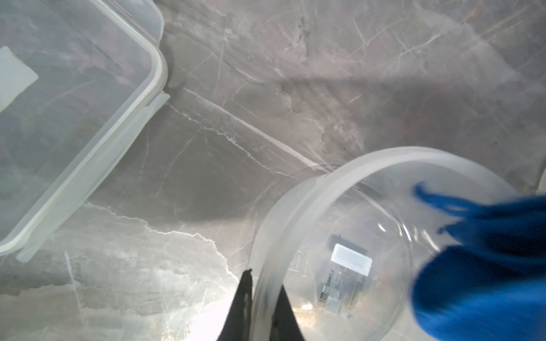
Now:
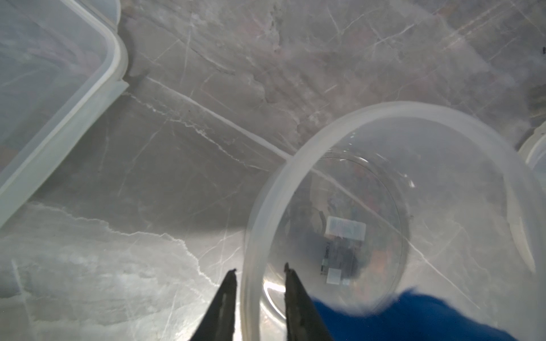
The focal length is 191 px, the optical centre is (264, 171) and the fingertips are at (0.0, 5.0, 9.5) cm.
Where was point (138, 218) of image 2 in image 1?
[174, 219]
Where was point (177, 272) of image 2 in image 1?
[207, 270]
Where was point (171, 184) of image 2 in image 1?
[203, 188]
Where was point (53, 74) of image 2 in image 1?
[103, 86]
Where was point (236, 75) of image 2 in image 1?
[265, 86]
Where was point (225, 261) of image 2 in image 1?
[251, 262]
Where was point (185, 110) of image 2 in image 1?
[217, 119]
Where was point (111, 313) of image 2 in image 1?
[148, 304]
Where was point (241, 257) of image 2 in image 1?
[262, 262]
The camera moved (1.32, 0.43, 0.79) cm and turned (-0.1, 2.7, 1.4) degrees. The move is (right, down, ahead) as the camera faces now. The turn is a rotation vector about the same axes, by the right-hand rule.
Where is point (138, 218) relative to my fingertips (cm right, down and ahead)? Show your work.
In image 1: (174, 219)
Lens distortion: small
With the camera's turn undone = (174, 219) rotated by (0.1, -2.7, -1.4) degrees = (164, 222)
Shift in x = 164 - 138 = 26 px
Pixels from centre = 164 - 264 = -100 px
Depth = (focal length * move right - pixels from centre * move ahead) / shift = (191 * 1.32 - (-100) * 0.79) / 26 = (252.12 - (-79)) / 26 = 331.12 / 26 = 12.7 cm
Right of the camera ~ -8.3 cm
Down from the camera ~ 2.9 cm
Offset = (right, down, depth) - fingertips = (-8.3, 2.9, 12.7) - (0.0, 5.0, 9.5) = (-8.3, -2.1, 3.2) cm
If I closed now, would that point be between the fingertips? no
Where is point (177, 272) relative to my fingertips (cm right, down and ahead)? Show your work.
In image 1: (207, 270)
Lens distortion: small
With the camera's turn undone = (207, 270) rotated by (0.1, -2.7, -1.4) degrees = (200, 273)
Shift in x = 200 - 177 = 23 px
Pixels from centre = 200 - 264 = -64 px
Depth = (focal length * move right - pixels from centre * move ahead) / shift = (191 * 1.32 - (-64) * 0.79) / 23 = (252.12 - (-50.56)) / 23 = 302.68 / 23 = 13.2 cm
Right of the camera ~ -6.0 cm
Down from the camera ~ 6.6 cm
Offset = (right, down, depth) - fingertips = (-6.0, 6.6, 13.2) - (0.0, 5.0, 9.5) = (-6.0, 1.6, 3.7) cm
If I closed now, would that point be between the fingertips? no
